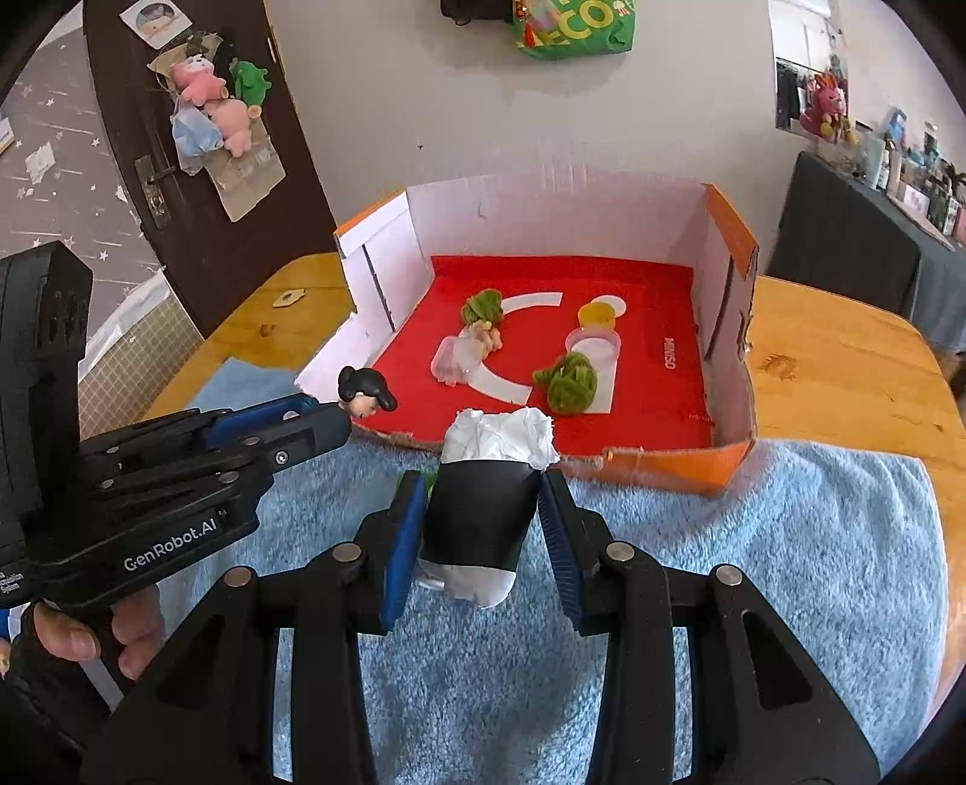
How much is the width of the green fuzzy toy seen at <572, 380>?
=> Probably around 3.4 centimetres.
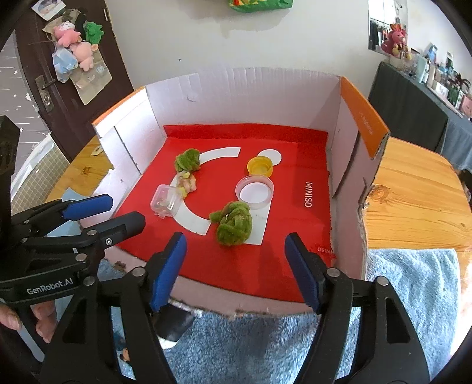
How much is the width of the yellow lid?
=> Probably around 3.0 centimetres.
